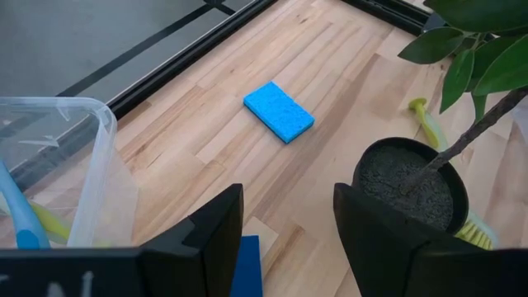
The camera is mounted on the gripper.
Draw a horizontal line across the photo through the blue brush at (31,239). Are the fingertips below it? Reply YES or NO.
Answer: NO.
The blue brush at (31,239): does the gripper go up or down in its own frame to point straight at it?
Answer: For pointing at the blue brush at (31,239), the required vertical shift in the end effector's frame is down.
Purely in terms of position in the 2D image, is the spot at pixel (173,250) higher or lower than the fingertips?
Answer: The spot at pixel (173,250) is lower in the 2D image.
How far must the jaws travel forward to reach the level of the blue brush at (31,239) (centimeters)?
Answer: About 10.0 centimeters, forward only.
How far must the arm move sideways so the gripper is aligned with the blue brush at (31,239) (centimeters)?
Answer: Approximately 22.3 centimeters left.
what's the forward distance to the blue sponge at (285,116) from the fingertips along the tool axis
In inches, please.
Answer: Around 12.4 inches to go.
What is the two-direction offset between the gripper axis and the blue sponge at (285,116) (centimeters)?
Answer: Move the gripper 1.8 centimeters right and 3.7 centimeters down.
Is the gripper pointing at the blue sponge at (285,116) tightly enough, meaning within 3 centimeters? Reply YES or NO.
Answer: NO
